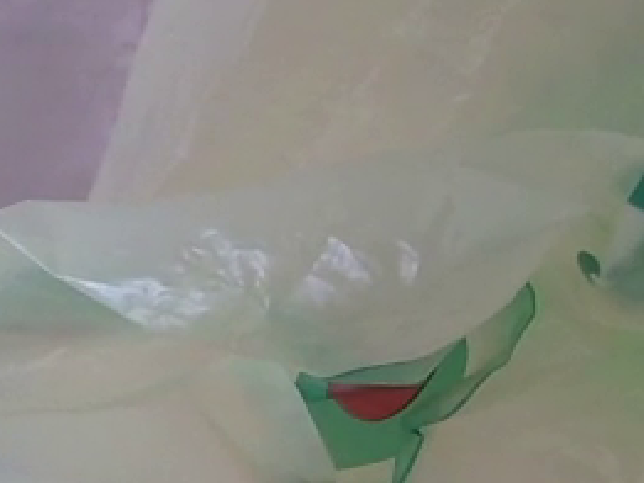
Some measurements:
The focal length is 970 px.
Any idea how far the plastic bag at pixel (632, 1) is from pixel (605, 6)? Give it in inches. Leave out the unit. 0.3
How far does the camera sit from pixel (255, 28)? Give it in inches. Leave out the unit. 12.5
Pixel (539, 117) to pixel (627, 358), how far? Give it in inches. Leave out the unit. 2.4
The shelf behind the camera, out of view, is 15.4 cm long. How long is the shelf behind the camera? 15.4 cm
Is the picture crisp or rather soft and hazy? Soft and hazy
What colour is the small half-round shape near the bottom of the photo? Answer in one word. Red
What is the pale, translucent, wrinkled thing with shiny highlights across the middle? It looks like a crumpled plastic bag.
